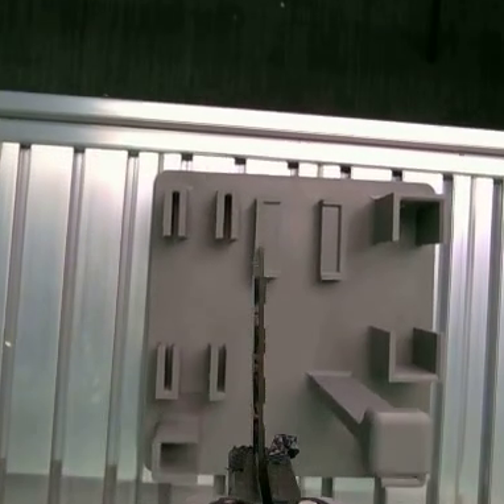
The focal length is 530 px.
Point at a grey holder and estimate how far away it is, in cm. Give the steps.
Position in the image: (354, 359)
Edges: (146, 326), (434, 331)
Size in pixels = sqrt((434 - 146)^2 + (331 - 326)^2) = 288 px
Physical size ≈ 20.0 cm
Depth = focal length * physical size / size in pixels = 530 * 20.0 / 288 = 36.8 cm
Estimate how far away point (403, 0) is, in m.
1.234
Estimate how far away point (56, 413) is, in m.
0.375
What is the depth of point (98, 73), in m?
1.184
